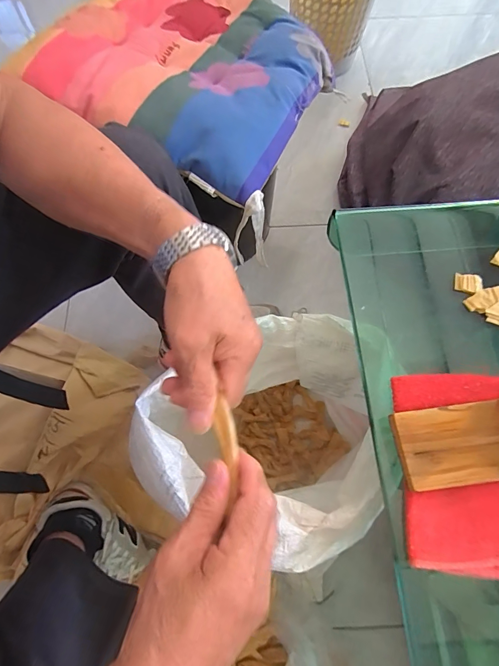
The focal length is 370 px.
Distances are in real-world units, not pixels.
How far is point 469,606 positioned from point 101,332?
30.96 inches

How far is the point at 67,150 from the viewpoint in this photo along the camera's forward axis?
0.282m

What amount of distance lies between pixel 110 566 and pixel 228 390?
48.8 centimetres

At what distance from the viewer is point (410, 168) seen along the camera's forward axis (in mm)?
678

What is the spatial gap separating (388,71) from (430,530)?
1.483 metres

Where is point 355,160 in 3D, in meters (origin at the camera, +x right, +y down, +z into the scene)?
(0.248, -0.404, 0.850)

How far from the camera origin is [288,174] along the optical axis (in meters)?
0.953

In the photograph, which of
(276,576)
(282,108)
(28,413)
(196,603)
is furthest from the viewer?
(28,413)

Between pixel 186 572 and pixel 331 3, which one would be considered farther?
pixel 331 3

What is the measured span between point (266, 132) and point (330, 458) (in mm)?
548

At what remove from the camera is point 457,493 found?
30.3 cm

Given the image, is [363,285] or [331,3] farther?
[331,3]

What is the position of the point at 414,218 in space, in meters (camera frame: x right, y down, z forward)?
(0.192, -0.133, 0.425)

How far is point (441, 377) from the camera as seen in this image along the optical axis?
331 mm

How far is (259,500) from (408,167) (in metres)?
0.671

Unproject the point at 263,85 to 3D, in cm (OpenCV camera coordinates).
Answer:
(1.8, -31.4, 45.5)

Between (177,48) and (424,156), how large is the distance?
0.450 metres

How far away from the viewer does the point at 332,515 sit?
341mm

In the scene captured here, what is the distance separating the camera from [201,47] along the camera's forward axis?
506 millimetres

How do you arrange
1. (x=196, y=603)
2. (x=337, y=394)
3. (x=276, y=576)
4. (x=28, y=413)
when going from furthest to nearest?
(x=28, y=413)
(x=276, y=576)
(x=337, y=394)
(x=196, y=603)

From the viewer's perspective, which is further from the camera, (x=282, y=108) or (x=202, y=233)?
(x=282, y=108)

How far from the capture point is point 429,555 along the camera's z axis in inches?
11.23

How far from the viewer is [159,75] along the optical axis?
46.6 centimetres
